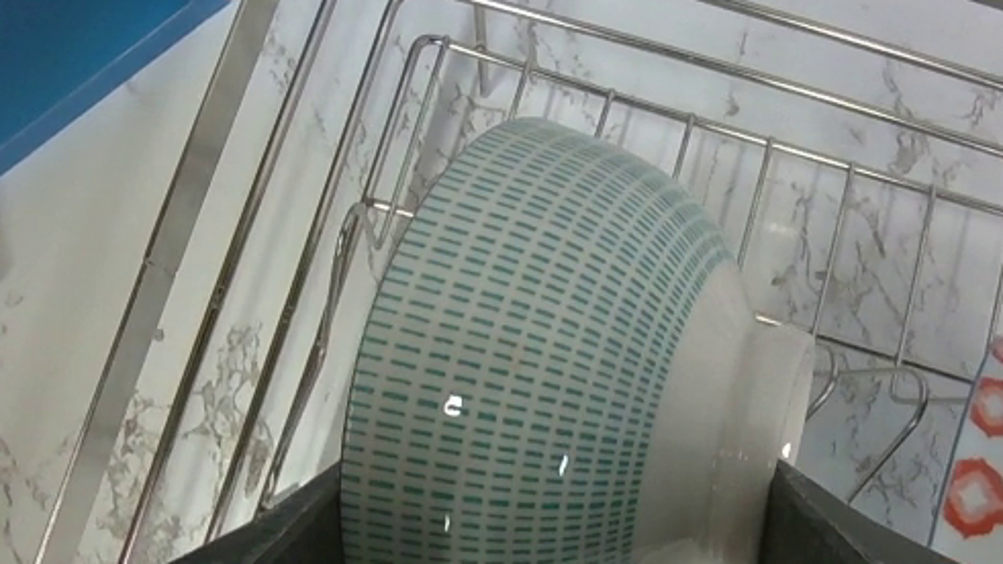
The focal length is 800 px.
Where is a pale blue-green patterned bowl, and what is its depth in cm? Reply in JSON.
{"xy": [579, 407], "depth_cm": 11.7}
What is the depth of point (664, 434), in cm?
12.4
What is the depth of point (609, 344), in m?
0.12
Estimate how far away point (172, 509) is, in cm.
28.4
